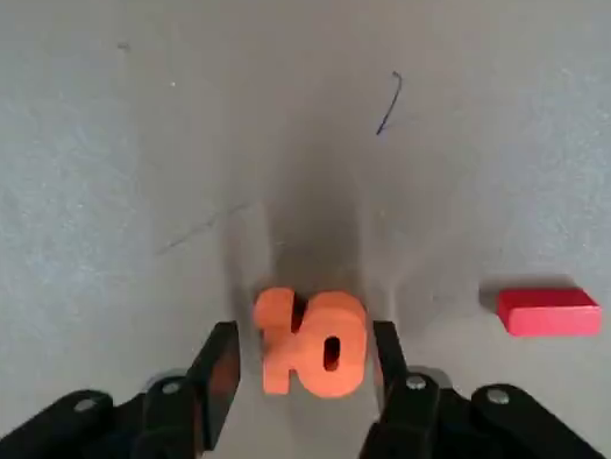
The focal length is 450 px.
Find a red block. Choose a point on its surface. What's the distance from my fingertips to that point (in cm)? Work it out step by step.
Where the fingertips would meet: at (308, 340), depth ~ 15.6 cm
Red block: at (534, 311), depth ~ 15.5 cm
Forward = object depth - fingertip depth = 15.5 - 15.6 = -0.1 cm
Right of the fingertips ~ 7.8 cm
Down from the fingertips ~ -1.0 cm
Total distance = sqrt(forward**2 + right**2 + down**2) = sqrt((-0.1)**2 + 7.8**2 + (-1.0)**2) = 7.9 cm
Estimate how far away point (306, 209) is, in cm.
15.6
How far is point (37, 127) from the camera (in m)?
0.149
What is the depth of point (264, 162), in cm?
15.2
